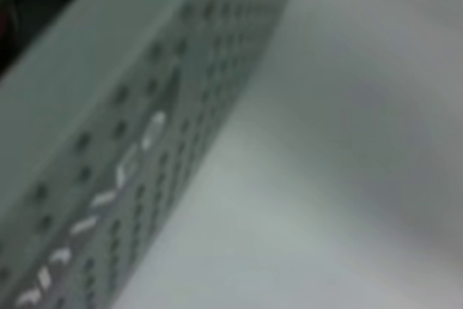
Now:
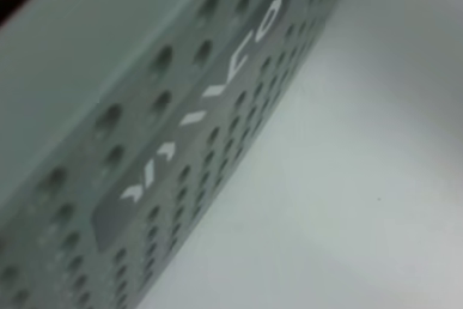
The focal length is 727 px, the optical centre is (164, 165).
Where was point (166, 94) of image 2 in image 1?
[48, 217]
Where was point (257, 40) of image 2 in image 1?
[145, 147]
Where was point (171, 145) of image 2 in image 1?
[65, 250]
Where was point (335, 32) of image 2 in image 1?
[249, 105]
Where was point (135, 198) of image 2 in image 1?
[33, 300]
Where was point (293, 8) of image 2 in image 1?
[182, 111]
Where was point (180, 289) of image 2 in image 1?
out of view
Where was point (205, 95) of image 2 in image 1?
[94, 204]
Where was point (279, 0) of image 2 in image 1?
[161, 113]
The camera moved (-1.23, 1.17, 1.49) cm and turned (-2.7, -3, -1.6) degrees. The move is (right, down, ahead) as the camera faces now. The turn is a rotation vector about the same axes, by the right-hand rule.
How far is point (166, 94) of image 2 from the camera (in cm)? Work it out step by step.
Match in image 1: (48, 217)
Lens distortion: small
Corrected for the turn = (48, 217) rotated by (2.7, 3, 1.6) degrees = (86, 180)
Parallax in y = 180 - 94 = 86 px
Pixels from centre = 180 - 165 = 15 px
Depth = (focal length * move down - pixels from centre * move ahead) / parallax = (727 * 1.17 - 15 * 1.49) / 86 = (850.59 - 22.35) / 86 = 828.24 / 86 = 9.6 cm
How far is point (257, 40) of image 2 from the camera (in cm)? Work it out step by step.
Match in image 1: (145, 147)
Lens distortion: small
Corrected for the turn = (145, 147) rotated by (2.7, 3, 1.6) degrees = (184, 113)
Parallax in x = 184 - 257 = -73 px
Pixels from centre = 184 - 164 = 20 px
Depth = (focal length * move right - pixels from centre * move ahead) / parallax = (727 * (-1.23) - 20 * 1.49) / (-73) = (-894.21 - 29.8) / (-73) = -924.01 / (-73) = 12.7 cm
